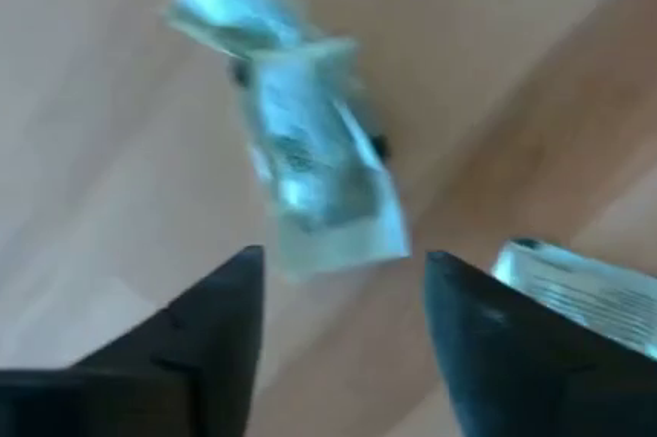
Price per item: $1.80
How far must the end effector move forward until its tips are level with the crumpled packet at (300, 178) (centimeters)? Tell me briefly.
Answer: About 2.4 cm along the axis.
how much to move the arm left or right and up or down so it lines up with the crumpled packet at (300, 178)
In centimeters, please. Answer in a sentence.
Answer: Jog 1.2 cm to the left and 1.5 cm up.
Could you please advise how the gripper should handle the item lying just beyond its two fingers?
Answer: Close the fingers gently around its middle so that it isn't squashed or torn.
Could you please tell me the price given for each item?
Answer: The price given is $1.80 per item.
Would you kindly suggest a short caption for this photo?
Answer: Gripper reaching towards small shiny packets
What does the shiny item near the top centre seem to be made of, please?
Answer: It seems to be made of thin, shiny plastic or foil.
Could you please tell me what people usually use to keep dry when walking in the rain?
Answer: An umbrella or a raincoat
